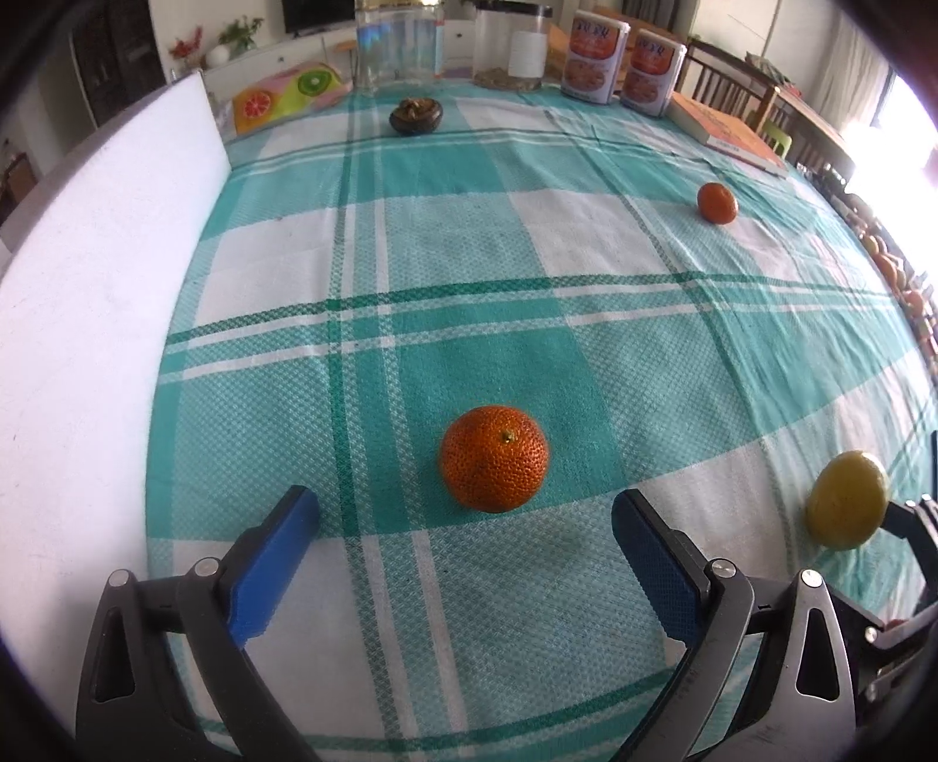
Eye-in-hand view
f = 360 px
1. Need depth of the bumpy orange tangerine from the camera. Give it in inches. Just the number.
3.8
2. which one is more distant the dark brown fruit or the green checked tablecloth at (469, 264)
dark brown fruit
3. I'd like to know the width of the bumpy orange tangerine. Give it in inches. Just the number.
1.3
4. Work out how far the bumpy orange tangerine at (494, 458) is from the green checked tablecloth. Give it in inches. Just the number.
4.1
